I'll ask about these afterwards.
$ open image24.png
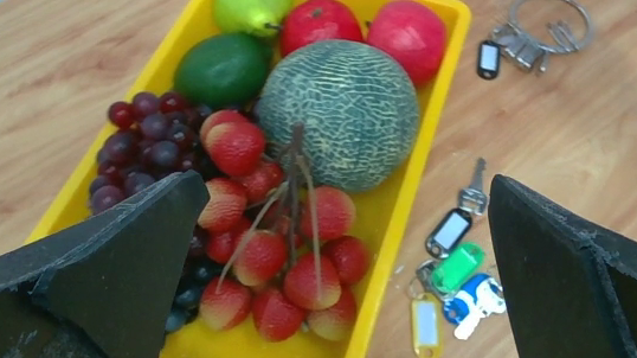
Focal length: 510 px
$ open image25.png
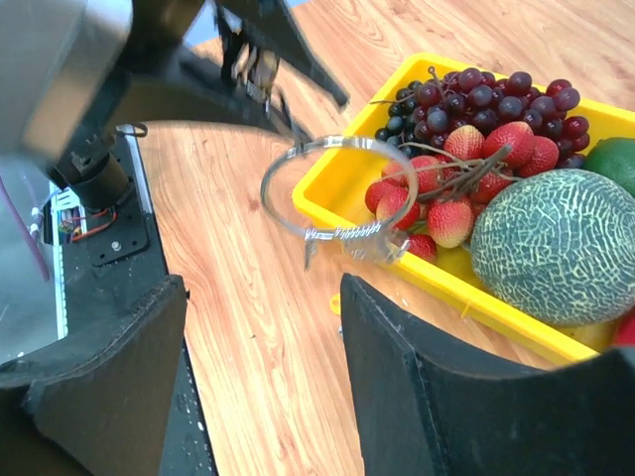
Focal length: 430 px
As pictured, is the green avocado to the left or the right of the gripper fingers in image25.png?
right
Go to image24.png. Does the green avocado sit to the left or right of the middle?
left
